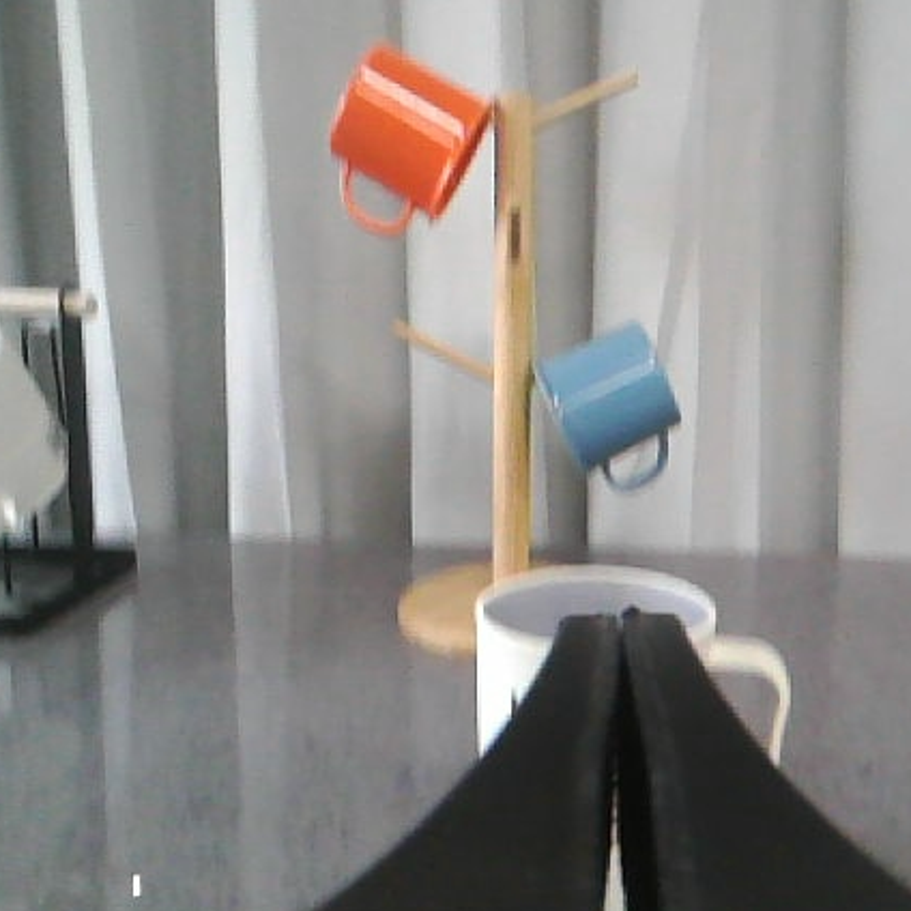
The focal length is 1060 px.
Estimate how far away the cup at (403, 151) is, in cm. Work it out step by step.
Physical size ≈ 7.2 cm
Endpoints: (336, 114), (458, 181)
Size in pixels = √((458 - 336)² + (181 - 114)²) = 139 px
Distance = focal length × physical size / size in pixels = 1060 × 7.2 / 139 = 54.9 cm
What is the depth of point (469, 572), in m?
0.671
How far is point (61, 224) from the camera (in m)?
0.774
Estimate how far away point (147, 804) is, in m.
0.417
